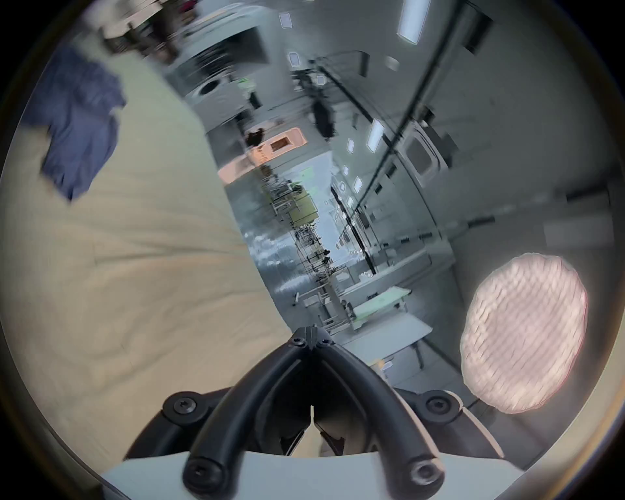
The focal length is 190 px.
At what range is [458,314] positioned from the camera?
5765 mm

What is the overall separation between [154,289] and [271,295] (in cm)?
215.8

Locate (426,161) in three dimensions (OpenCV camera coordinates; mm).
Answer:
(2090, -1621, 2719)

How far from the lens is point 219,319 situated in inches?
18.16

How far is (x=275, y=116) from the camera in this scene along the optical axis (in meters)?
6.076

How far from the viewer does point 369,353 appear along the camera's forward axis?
2.516 m

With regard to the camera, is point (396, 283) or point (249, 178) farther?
point (396, 283)

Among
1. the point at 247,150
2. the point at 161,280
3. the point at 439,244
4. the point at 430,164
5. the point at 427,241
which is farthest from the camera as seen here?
the point at 427,241

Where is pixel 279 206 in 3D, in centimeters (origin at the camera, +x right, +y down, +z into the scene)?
(-101.6, -133.9, 556.0)

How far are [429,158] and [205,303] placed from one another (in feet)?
12.042

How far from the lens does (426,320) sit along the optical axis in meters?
6.631

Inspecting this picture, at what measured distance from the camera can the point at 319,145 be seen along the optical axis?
21.887ft

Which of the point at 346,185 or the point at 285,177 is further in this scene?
the point at 346,185

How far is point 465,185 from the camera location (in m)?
3.653

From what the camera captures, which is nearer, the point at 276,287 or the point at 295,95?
the point at 276,287

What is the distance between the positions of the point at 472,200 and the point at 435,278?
370.9 centimetres

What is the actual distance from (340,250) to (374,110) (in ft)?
18.508

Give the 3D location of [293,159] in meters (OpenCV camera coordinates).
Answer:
(-0.770, -3.590, 6.704)

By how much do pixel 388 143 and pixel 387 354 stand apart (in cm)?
477.7

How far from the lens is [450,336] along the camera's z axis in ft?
20.107

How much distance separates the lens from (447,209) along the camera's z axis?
15.868ft

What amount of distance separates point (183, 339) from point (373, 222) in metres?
8.415

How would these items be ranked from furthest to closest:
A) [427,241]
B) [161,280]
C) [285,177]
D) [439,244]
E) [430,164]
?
[285,177]
[427,241]
[439,244]
[430,164]
[161,280]
